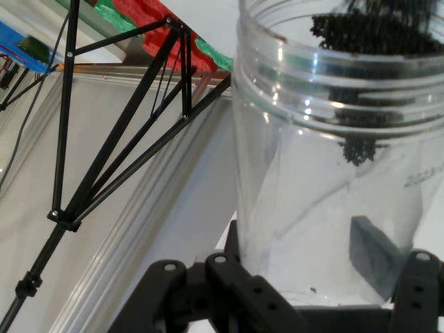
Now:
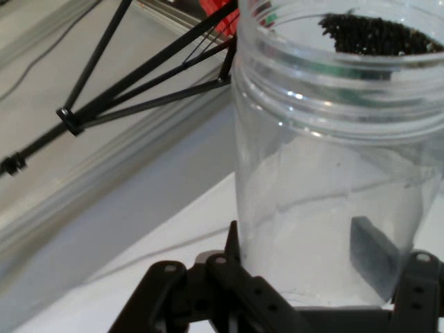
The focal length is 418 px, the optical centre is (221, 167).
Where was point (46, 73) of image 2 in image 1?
[46, 176]
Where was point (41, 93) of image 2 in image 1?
[48, 197]
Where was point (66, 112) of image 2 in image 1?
[56, 213]
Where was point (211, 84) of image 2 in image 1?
[179, 124]
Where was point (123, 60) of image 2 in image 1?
[105, 134]
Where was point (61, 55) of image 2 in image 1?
[53, 155]
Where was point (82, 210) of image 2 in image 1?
[120, 295]
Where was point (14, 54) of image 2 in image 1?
[14, 172]
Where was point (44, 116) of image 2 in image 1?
hidden
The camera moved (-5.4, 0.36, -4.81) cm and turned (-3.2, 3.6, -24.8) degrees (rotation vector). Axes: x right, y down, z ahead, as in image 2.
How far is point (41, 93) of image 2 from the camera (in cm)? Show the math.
In image 1: (48, 197)
Lens distortion: small
Without the rotation = (48, 197) rotated by (3.2, -3.6, 24.8) degrees = (25, 92)
Shift in x = 25 - 41 = -16 px
Pixels from centre = 25 - 221 = -196 px
Depth = (focal length * move right - pixels from centre * move ahead) / shift = (418 * (-5.4) - (-196) * (-4.81)) / (-16) = (-2257.2 - 942.76) / (-16) = -3199.96 / (-16) = 200.0 cm
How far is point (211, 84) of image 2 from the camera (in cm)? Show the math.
In image 1: (179, 124)
Lens distortion: small
Without the rotation = (179, 124) rotated by (3.2, -3.6, 24.8) degrees = (180, 81)
Shift in x = 180 - 211 = -31 px
Pixels from centre = 180 - 221 = -41 px
Depth = (focal length * move right - pixels from centre * move ahead) / shift = (418 * (-5.4) - (-41) * (-4.81)) / (-31) = (-2257.2 - 197.21) / (-31) = -2454.41 / (-31) = 79.2 cm
